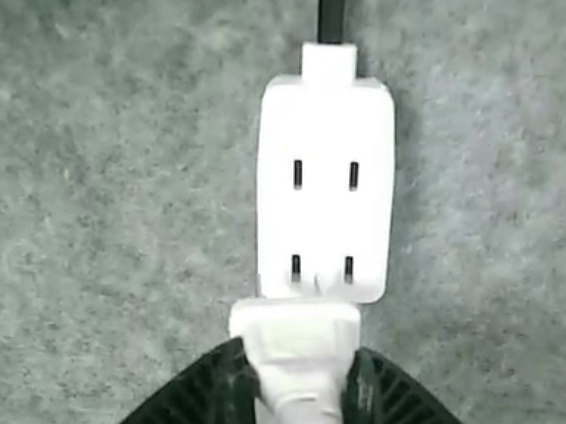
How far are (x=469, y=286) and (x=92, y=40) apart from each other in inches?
4.28

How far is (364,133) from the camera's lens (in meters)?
0.141

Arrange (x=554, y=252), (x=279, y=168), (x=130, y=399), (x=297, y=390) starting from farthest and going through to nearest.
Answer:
(x=130, y=399) > (x=554, y=252) > (x=279, y=168) > (x=297, y=390)

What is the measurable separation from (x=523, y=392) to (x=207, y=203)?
0.337ft

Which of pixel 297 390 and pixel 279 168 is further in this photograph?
pixel 279 168

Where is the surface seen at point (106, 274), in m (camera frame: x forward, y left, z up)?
(0.177, 0.046, -0.017)

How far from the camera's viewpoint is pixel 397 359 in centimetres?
18.0

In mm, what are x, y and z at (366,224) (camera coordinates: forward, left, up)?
(147, -19, -3)

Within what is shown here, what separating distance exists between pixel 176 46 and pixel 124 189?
37mm

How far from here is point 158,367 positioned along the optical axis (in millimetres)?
187

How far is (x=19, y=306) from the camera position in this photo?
18.3cm

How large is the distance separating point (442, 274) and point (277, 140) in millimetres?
60

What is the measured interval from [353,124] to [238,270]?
55mm

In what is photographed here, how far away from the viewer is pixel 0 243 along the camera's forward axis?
17.6 cm

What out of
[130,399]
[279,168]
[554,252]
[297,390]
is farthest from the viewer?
[130,399]

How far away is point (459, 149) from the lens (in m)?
0.158

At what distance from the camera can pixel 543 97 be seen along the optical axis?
0.152 m

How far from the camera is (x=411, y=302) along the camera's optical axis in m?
0.174

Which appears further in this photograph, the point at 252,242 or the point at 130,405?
the point at 130,405

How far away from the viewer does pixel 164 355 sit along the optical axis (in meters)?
0.185

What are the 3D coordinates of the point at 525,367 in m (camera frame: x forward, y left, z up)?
(0.178, -0.067, -0.043)

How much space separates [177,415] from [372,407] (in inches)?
1.27
